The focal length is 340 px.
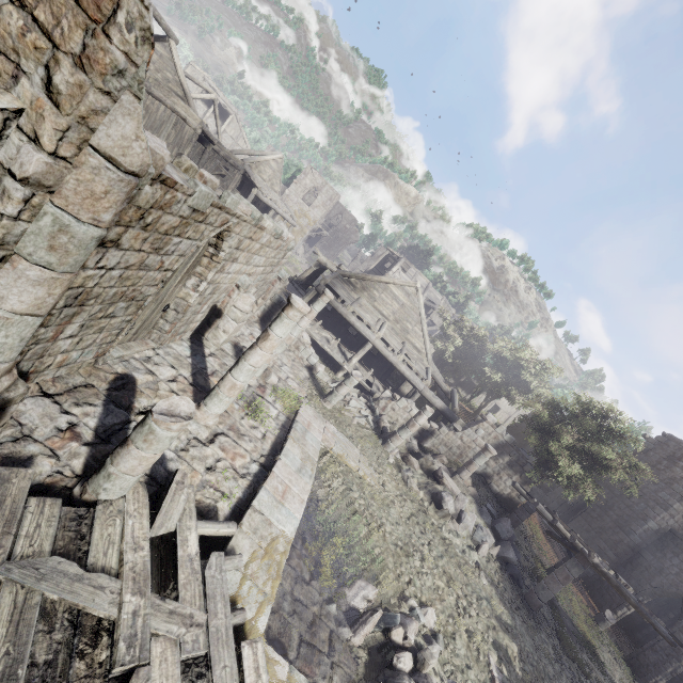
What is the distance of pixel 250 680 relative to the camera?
455cm

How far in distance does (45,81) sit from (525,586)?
19.8m

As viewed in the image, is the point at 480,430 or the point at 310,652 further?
the point at 480,430

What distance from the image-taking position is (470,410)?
35.4 meters

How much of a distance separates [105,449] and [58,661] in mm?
3255

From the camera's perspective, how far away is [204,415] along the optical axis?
8594 mm

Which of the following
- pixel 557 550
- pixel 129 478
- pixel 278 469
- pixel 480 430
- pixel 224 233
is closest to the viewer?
pixel 129 478

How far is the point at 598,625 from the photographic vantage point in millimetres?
17031

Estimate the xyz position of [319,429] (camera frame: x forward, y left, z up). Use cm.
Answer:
(1282, 82, -331)

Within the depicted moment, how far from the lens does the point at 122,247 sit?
528 centimetres

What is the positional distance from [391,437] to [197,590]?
1172 centimetres

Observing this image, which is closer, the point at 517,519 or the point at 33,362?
the point at 33,362

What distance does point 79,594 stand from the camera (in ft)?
13.4

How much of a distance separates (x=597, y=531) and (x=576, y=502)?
336 cm

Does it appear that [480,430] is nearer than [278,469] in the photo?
No

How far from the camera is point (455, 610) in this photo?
10359mm

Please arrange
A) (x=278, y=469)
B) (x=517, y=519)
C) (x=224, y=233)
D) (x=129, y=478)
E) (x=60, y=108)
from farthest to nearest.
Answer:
(x=517, y=519), (x=278, y=469), (x=224, y=233), (x=129, y=478), (x=60, y=108)

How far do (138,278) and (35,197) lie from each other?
3.33 m

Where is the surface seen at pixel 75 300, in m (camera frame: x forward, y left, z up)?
(5.38, 4.19, 0.65)

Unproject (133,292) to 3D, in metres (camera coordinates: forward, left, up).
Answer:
(6.64, 4.04, 0.94)

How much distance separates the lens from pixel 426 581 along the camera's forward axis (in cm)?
1062

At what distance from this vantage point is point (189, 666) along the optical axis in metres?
4.33

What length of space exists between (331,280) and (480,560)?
1539cm
